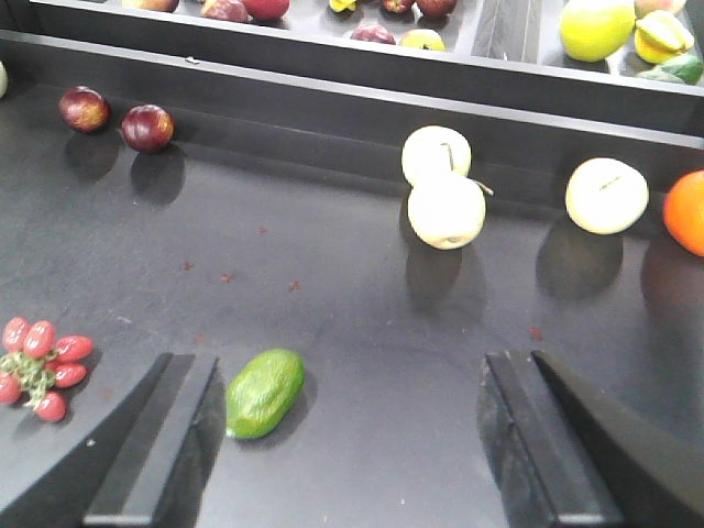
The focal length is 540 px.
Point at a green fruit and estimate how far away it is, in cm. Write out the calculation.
Position in the image: (262, 393)
Opposite edges: (229, 436), (293, 352)
Size in the image = √((293 − 229)² + (436 − 352)²) = 106 px
Physical size ≈ 8.5 cm
Depth = focal length × physical size ÷ size in the image = 540 × 8.5 ÷ 106 = 43.3 cm
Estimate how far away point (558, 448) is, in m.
0.086
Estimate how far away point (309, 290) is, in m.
0.576
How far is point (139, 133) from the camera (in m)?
0.699
